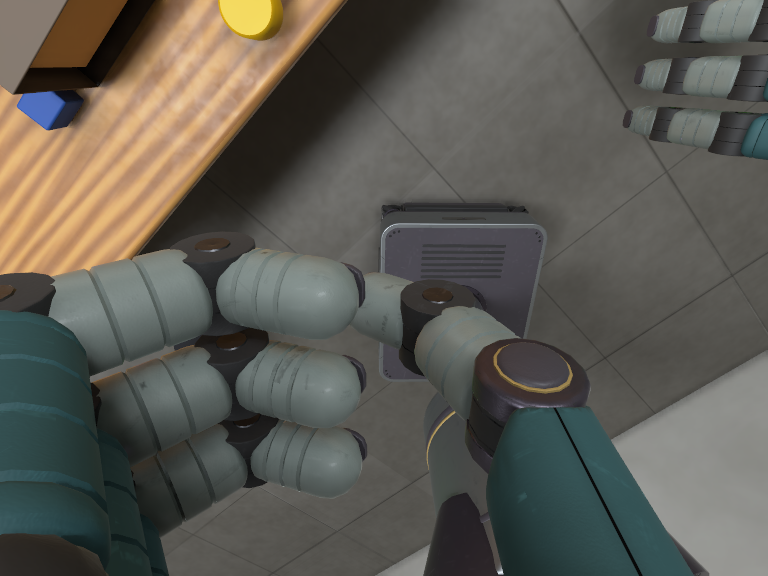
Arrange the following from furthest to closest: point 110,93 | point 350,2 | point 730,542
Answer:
point 730,542 → point 350,2 → point 110,93

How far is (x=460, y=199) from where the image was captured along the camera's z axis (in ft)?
5.09

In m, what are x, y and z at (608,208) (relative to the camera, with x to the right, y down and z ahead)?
(0.850, -0.301, 1.585)

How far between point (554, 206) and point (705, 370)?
1190 millimetres

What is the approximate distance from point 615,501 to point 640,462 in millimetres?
2388

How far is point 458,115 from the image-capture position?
1.41 m

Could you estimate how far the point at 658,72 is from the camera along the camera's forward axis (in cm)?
35.2

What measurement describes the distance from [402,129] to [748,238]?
1.44 m

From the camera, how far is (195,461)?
149 millimetres

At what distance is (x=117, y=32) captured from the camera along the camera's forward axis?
2.046 ft

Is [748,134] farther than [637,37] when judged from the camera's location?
No

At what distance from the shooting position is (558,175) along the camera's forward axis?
152.0 cm

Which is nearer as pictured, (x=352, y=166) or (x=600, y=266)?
(x=352, y=166)

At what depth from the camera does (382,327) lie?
7.05 inches

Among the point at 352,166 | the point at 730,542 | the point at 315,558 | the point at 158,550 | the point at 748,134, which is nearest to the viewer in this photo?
the point at 158,550

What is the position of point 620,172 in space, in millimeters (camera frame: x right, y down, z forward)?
(860, -420, 1521)

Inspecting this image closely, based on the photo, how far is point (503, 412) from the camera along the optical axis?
0.399 ft

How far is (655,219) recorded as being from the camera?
1.61m

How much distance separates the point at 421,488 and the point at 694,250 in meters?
1.76

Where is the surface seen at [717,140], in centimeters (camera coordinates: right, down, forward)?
(25.0, -11.0, 31.3)

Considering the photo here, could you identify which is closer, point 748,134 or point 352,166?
point 748,134

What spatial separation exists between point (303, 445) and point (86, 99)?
30.19 inches

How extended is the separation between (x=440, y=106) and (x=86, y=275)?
4.752 ft
